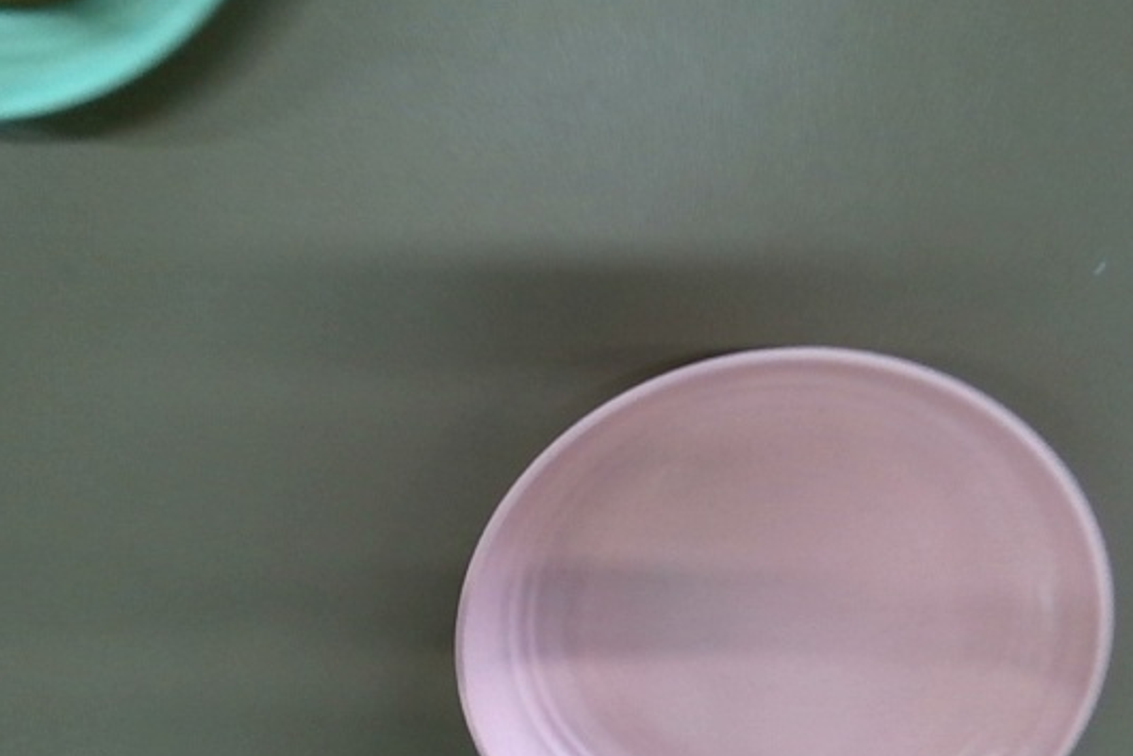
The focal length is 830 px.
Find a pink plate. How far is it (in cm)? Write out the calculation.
Position in the image: (797, 573)
Endpoints: (465, 704), (1104, 548)
Apparent size = sqrt((1104 - 465)^2 + (704 - 548)^2) = 658 px
True size ≈ 19.5 cm
Distance from the camera = focal length * true size / apparent size = 830 * 19.5 / 658 = 24.6 cm
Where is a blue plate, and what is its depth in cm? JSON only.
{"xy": [3, 62], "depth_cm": 20.7}
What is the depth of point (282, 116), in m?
0.222
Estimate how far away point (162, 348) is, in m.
0.245
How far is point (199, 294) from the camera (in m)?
0.240
